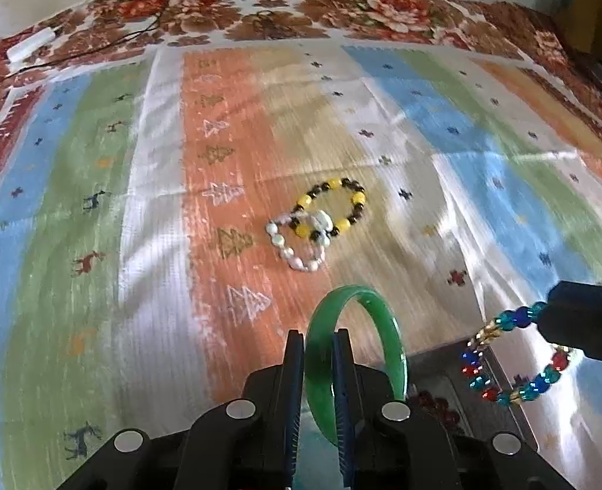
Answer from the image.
From where this photo was taken, how far away is the surface at (368,64)?
Options: 2.20 m | 4.19 m | 0.61 m | 1.16 m
Answer:
0.61 m
Could you estimate how far the surface at (367,251) is from the camera?
Options: 0.33 m | 0.19 m
Answer:
0.33 m
The surface at (41,53) is how far from the camera?
Options: 0.62 m | 1.11 m | 1.99 m
Answer:
0.62 m
I'm wondering how far the surface at (562,156) is from the surface at (367,251).
Options: 0.65 m | 0.44 m
Answer:
0.44 m
How far into the scene is the surface at (420,443), counting from the camera?
Options: 0.13 m | 0.06 m
Answer:
0.06 m
I need the depth offset of the surface at (562,156) relative to the surface at (318,224), please.
Options: 0.22 m | 0.15 m | 0.31 m
Answer:
0.15 m
